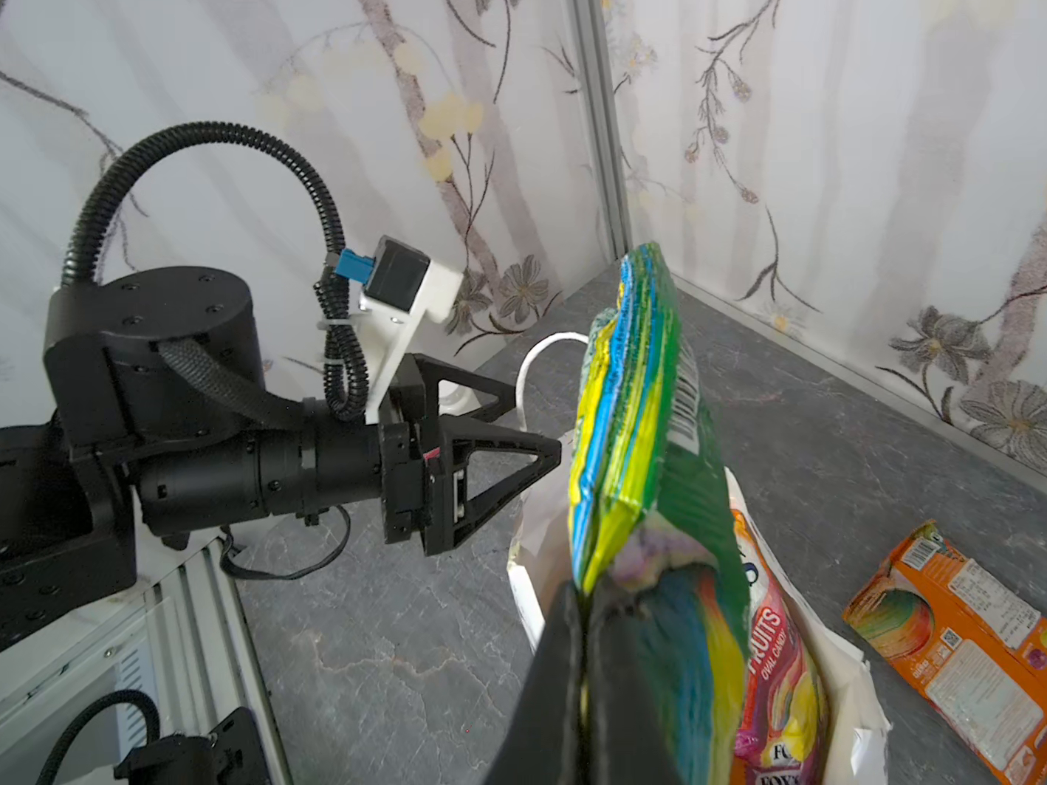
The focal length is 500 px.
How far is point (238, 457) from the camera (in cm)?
24.8
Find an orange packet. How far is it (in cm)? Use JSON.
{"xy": [990, 662], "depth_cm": 41.0}
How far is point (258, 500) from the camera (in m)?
0.252
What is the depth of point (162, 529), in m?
0.245
